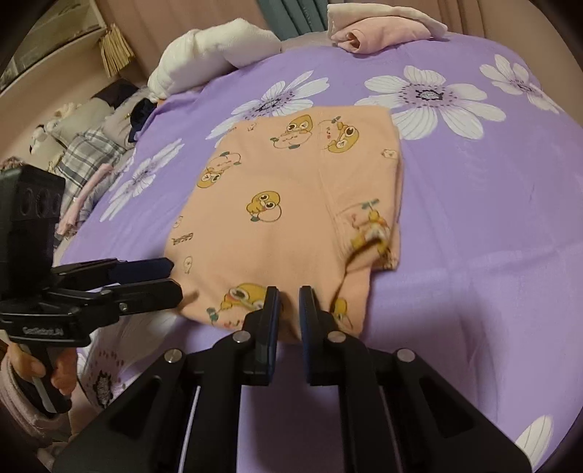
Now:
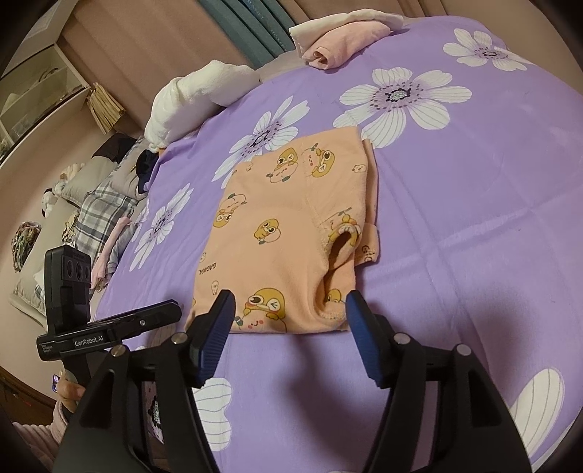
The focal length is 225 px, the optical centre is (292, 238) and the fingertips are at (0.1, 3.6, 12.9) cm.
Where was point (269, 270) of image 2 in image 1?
[261, 258]
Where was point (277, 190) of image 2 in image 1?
[282, 158]
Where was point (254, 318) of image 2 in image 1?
[235, 316]
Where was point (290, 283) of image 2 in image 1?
[288, 281]
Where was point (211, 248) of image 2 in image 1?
[190, 212]
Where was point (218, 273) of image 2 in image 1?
[194, 247]
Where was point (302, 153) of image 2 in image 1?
[319, 123]
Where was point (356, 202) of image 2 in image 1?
[385, 194]
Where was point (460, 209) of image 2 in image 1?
[490, 229]
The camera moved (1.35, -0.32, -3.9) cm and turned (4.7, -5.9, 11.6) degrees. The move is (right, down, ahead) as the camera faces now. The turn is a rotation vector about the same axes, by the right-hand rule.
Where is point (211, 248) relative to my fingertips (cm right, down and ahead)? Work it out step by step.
In image 1: (190, 212)
Lens distortion: small
With the camera's turn undone = (190, 212) rotated by (-4.7, 5.9, -11.6) degrees = (216, 249)
Shift in x = 216 - 211 = 5 px, too small to triangulate
Depth ~ 23.3 cm
Right of the camera ~ -8.8 cm
Down from the camera ~ 1.1 cm
Offset = (right, down, depth) - fingertips = (-8.8, 1.1, 23.3) - (0.1, 3.6, 12.9) = (-8.9, -2.5, 10.4) cm
Between the fingers? no
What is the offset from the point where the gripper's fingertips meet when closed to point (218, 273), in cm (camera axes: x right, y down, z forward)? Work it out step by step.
In image 1: (194, 247)
Lens distortion: small
With the camera's turn undone = (194, 247) rotated by (-4.7, 5.9, -11.6) degrees = (225, 282)
Shift in y = 282 - 273 = 9 px, too small to triangulate
Depth ~ 19.4 cm
Right of the camera ~ -6.7 cm
Down from the camera ~ 3.2 cm
Offset = (right, down, depth) - fingertips = (-6.7, 3.2, 19.4) - (0.1, 3.6, 12.9) = (-6.8, -0.4, 6.5) cm
Between the fingers? no
